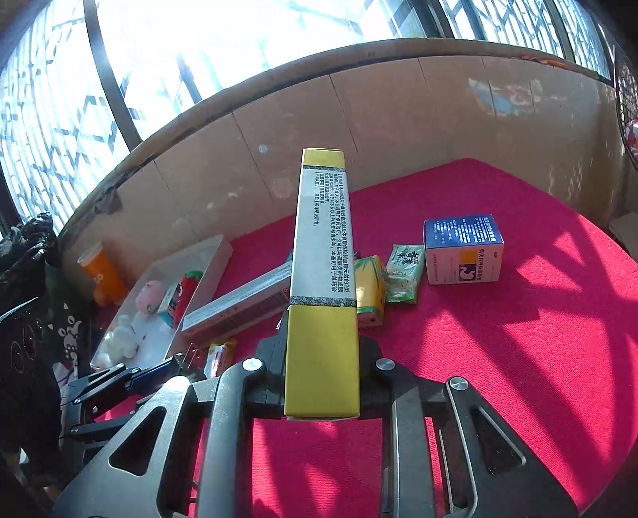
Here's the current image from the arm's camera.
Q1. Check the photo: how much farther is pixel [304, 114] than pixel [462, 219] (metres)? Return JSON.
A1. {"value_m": 0.183}

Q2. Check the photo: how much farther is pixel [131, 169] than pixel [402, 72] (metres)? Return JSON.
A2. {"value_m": 0.065}

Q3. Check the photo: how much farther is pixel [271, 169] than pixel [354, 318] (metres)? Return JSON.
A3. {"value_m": 0.389}

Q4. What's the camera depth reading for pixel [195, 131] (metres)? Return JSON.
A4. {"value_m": 0.398}

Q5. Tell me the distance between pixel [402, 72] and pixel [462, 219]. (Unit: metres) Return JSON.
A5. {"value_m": 0.364}

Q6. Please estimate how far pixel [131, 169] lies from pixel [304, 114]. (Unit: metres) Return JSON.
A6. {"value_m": 0.418}

